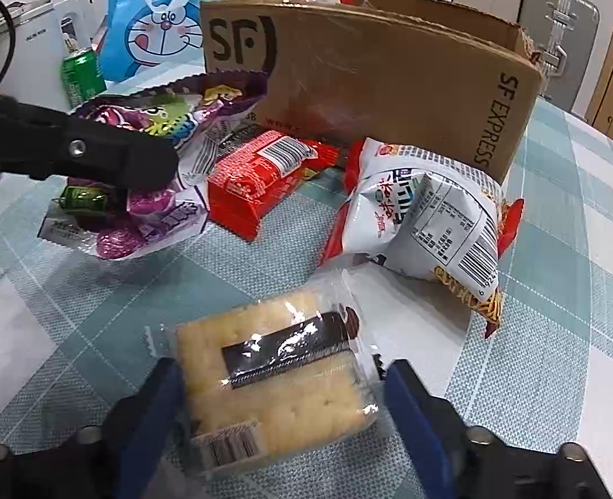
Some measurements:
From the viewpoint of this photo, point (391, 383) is 4 inches away.
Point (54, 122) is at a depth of 3 inches.
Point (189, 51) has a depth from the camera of 21 inches.
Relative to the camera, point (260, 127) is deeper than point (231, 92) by 4 inches.
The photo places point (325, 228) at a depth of 7 inches.
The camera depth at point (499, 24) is 9 inches.
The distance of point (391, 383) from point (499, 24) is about 12 inches.
